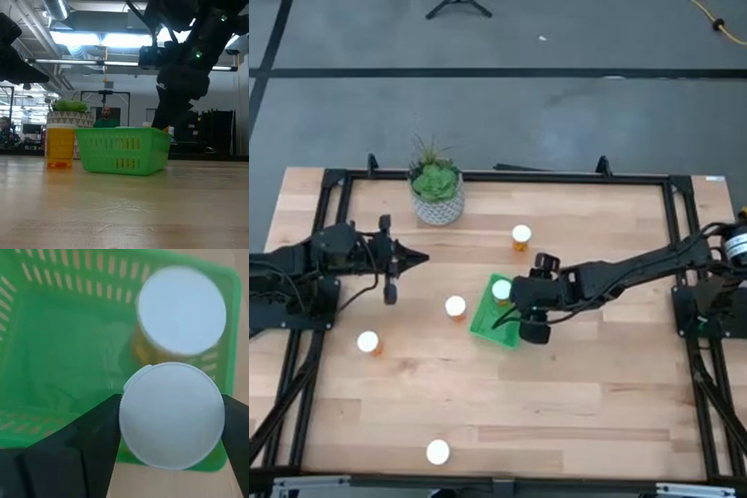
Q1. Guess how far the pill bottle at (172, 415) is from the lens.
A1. 9.2 centimetres.

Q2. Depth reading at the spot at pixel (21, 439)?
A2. 10.1 centimetres.

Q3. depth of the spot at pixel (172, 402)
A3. 9.2 centimetres.

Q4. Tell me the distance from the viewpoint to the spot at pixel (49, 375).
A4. 16.0 centimetres.

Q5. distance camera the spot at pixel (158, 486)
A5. 15.7 centimetres.

